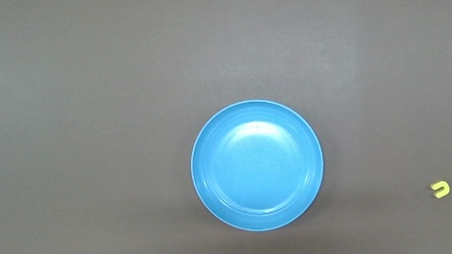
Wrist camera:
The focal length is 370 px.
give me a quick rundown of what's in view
A blue plate sits on a plain grey-brown surface, with light reflecting off its middle. Near the right edge there's a small yellow U-shaped piece. The rest of the surface is empty.
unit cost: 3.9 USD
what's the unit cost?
3.9 USD
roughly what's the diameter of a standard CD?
about 12 cm
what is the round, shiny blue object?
It's a plain blue plate.
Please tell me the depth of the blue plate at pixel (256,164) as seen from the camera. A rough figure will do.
57 cm
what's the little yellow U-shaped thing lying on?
a plain grey-brown surface
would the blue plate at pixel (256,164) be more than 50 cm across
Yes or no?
no
